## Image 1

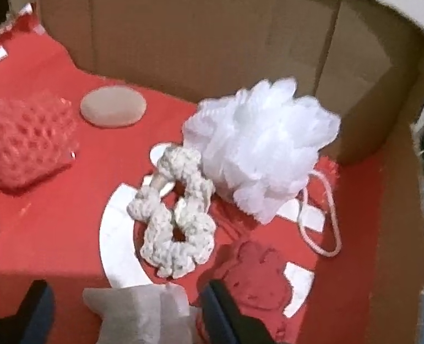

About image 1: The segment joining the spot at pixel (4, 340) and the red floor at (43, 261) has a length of 108 millimeters.
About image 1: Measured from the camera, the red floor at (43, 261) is 167 millimeters away.
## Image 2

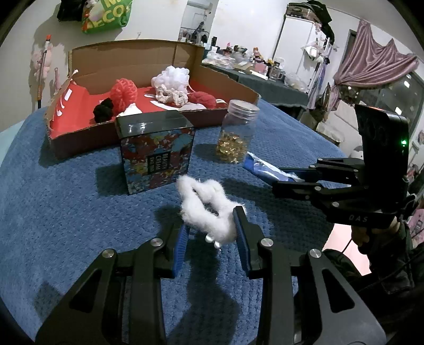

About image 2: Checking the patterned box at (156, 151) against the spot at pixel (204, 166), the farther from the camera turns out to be the spot at pixel (204, 166).
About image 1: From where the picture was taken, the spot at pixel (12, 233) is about 174 millimeters away.
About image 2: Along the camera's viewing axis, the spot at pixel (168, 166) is 154 millimeters out.
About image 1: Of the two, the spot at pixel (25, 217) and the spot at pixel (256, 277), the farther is the spot at pixel (25, 217).
